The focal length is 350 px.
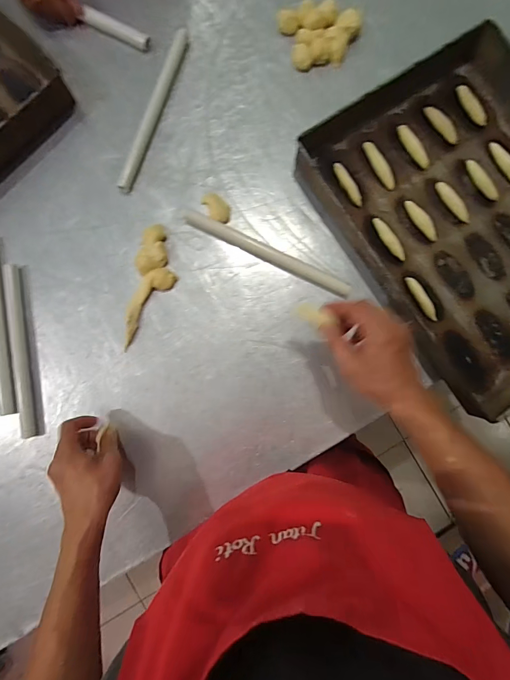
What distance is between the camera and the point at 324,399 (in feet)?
1.844

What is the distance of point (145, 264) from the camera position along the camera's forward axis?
21.47 inches

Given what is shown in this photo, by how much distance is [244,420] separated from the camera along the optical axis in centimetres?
55.6

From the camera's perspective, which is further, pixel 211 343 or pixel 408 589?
pixel 211 343

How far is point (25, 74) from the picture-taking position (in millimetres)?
573

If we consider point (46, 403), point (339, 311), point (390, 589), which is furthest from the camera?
point (46, 403)

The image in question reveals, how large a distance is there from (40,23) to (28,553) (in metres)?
0.841

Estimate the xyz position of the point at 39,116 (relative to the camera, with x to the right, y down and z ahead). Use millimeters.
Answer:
(-333, -346, 543)

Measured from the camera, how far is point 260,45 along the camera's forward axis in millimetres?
593

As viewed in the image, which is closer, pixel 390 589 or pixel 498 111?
pixel 390 589

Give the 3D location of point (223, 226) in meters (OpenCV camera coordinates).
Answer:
(-0.051, -0.184, 0.566)

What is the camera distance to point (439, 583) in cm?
22.5

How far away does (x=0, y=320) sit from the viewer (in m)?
0.550

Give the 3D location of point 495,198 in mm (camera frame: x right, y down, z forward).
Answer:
(391, -229, 568)

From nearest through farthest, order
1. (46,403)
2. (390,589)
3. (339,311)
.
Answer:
(390,589) → (339,311) → (46,403)

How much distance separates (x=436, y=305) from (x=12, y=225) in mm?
697

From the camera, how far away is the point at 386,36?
593mm

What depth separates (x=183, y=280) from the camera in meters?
0.570

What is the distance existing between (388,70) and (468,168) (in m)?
0.214

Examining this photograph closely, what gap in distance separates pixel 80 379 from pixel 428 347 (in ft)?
1.810

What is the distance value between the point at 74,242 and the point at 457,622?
2.093 feet

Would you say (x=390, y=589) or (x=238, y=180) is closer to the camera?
(x=390, y=589)

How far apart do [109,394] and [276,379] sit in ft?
0.873
